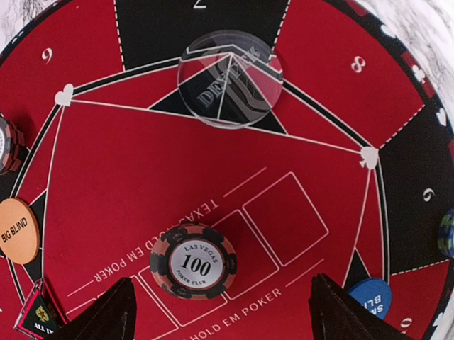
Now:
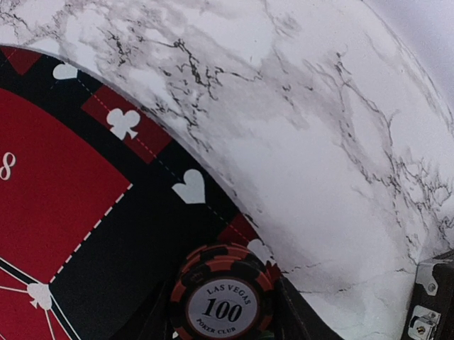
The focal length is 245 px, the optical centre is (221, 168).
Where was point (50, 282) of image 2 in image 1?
[380, 148]
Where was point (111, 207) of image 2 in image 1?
[416, 112]
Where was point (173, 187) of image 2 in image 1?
[437, 113]
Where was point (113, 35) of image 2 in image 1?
[403, 24]
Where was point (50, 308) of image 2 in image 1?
[374, 167]
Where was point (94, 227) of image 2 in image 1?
[409, 120]
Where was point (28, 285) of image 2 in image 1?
[362, 147]
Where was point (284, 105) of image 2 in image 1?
out of view
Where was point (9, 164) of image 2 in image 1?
[360, 64]
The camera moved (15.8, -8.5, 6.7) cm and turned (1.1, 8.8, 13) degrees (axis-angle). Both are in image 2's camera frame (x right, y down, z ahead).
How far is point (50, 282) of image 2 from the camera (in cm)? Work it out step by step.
Same point in image 1: (380, 148)
Lens distortion: too large to triangulate
Depth ≈ 8.7 cm
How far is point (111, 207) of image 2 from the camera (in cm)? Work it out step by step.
Same point in image 1: (416, 112)
Lens distortion: too large to triangulate
Depth ≈ 9.6 cm
